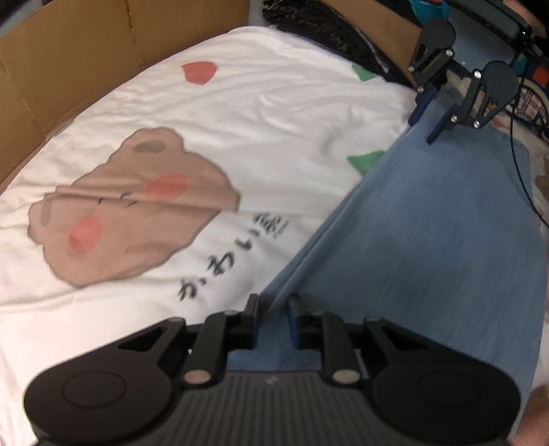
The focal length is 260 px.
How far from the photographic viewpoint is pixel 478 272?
0.170m

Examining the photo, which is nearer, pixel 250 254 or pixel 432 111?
pixel 250 254

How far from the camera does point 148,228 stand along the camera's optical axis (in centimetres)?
18.8

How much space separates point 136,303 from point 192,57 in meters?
0.386

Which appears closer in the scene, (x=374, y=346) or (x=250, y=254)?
(x=374, y=346)

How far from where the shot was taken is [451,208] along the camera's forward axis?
0.197 m

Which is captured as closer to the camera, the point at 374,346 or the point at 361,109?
the point at 374,346

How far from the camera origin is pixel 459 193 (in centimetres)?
20.4

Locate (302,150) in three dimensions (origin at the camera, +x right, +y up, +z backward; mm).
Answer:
(32, 90, -235)

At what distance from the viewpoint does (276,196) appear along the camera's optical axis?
0.206 metres

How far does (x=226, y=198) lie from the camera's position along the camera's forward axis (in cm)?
20.2

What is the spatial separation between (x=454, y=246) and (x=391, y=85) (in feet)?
0.902

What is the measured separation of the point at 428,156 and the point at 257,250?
212mm

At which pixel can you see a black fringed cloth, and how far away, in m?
(326,31), 0.327 m

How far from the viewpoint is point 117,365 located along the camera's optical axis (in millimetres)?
59

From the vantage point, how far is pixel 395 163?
218 mm

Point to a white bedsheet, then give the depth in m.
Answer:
[240,113], 0.251 m

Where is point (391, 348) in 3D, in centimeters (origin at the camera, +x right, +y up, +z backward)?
(3.9, -3.3, -7.1)

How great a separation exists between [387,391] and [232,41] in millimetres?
515
